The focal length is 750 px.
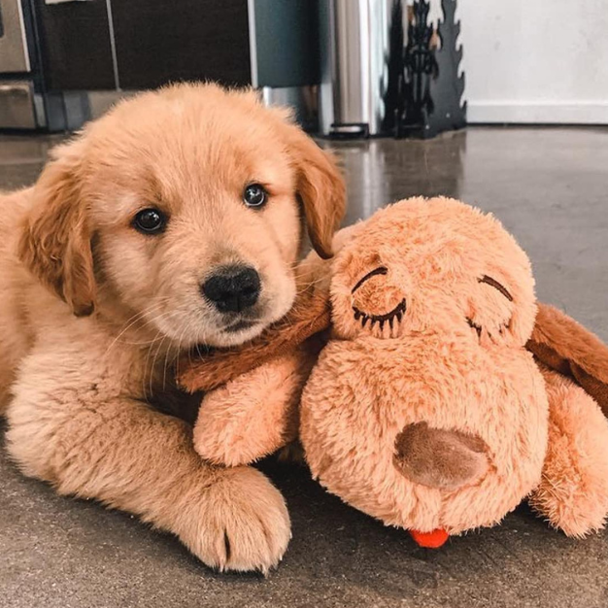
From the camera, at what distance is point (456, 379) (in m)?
0.85

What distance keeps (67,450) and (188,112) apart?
0.54 meters

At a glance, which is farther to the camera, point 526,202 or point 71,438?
point 526,202

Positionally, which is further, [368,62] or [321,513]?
[368,62]

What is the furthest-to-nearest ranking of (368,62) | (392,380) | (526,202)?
1. (368,62)
2. (526,202)
3. (392,380)

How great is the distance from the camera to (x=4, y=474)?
1.16m

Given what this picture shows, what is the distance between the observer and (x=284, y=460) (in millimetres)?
1134

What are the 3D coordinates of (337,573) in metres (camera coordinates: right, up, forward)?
(0.04, -0.32, 0.88)

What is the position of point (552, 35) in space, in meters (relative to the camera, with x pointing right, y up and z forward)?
(1.82, 1.97, 5.53)

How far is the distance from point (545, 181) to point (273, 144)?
2.42 m

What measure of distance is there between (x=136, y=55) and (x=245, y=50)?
1.10 metres

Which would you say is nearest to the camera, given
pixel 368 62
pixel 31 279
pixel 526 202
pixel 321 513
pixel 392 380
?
pixel 392 380

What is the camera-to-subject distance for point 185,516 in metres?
0.94

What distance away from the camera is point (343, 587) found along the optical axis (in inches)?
33.9

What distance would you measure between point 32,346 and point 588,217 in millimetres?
2032

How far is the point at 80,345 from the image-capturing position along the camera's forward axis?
3.85ft

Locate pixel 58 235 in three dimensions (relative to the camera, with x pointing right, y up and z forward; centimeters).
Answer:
(-37, 10, 113)

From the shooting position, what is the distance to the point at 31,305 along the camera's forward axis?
1290 millimetres

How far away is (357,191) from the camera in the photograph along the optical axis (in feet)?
10.1

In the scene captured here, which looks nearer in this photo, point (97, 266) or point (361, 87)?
point (97, 266)

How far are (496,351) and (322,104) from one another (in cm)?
494

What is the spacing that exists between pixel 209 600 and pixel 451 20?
5.18m

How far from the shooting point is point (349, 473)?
2.88ft
